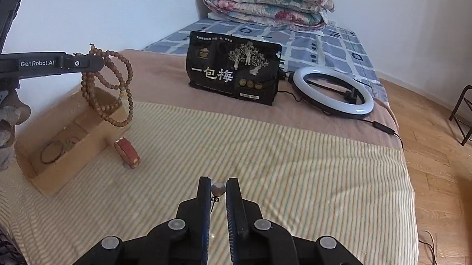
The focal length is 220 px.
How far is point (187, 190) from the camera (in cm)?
33.8
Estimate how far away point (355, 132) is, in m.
0.427
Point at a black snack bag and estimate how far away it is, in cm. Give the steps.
Location: (238, 67)
Opposite edges: (227, 95), (238, 36)
Size in the image = √((238 - 227)² + (95 - 36)²) = 60 px
True size ≈ 14.7 cm
Depth = focal length · true size / size in the image = 220 · 14.7 / 60 = 53.9 cm
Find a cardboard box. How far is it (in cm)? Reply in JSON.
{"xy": [77, 131], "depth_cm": 43.8}
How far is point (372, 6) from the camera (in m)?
1.045
